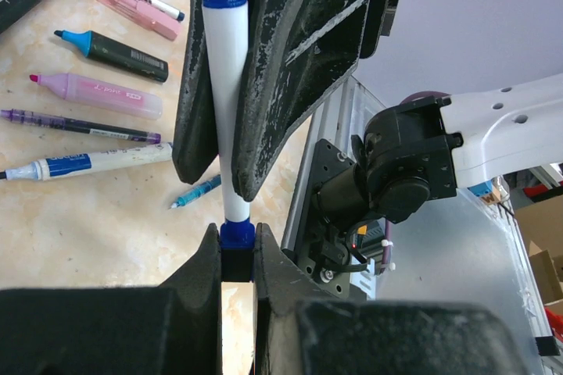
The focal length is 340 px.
Input: The blue-labelled pen @ (x=209, y=183) vs the purple pen @ (x=20, y=116), which is nearer the lens?
A. the purple pen B. the blue-labelled pen
Output: A. the purple pen
Input: Before I do anything, I need to know how wide the pink marker @ (x=83, y=90) is. Roughly is fine.
Output: 0.02 m
Input: How far is it from the blue-labelled pen @ (x=209, y=183) over to the purple pen @ (x=20, y=116)?
A. 0.15 m B. 0.28 m
Output: A. 0.15 m
